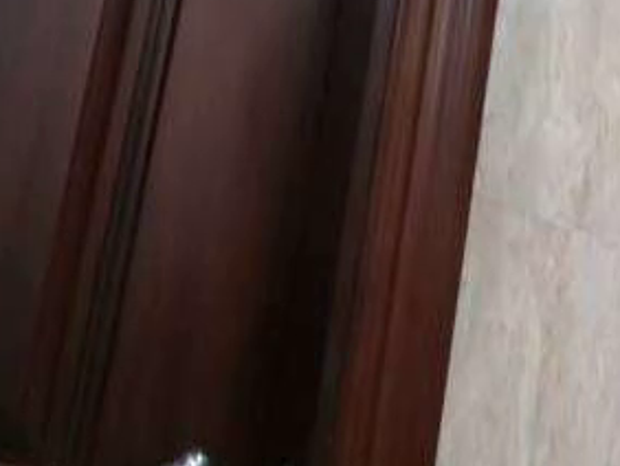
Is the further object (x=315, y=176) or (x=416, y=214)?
(x=315, y=176)

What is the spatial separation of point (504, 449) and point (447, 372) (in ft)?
0.184

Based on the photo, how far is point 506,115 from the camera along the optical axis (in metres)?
0.474

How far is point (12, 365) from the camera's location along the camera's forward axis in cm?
47.5

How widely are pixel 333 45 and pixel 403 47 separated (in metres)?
0.093

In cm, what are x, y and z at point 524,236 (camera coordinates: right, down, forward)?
(14.4, 0.2, 47.0)

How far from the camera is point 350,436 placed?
41.8cm

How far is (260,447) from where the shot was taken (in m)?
0.505

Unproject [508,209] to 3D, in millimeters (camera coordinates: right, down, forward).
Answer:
(133, -11, 468)

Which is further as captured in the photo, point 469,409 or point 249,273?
point 249,273

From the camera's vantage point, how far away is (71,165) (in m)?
0.493

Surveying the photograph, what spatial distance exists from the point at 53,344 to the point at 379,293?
0.685 feet

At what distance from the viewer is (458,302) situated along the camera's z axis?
453 millimetres

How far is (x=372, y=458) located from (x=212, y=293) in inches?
6.04

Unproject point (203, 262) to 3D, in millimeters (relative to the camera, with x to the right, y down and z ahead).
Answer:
(-71, 16, 509)

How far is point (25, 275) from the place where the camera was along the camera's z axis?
48.1 cm

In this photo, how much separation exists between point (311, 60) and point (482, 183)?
15.2 cm

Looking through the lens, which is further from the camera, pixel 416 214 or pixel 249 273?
pixel 249 273

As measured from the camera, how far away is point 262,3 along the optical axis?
0.534 meters

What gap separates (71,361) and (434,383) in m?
0.231

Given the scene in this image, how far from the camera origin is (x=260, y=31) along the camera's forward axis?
0.533m
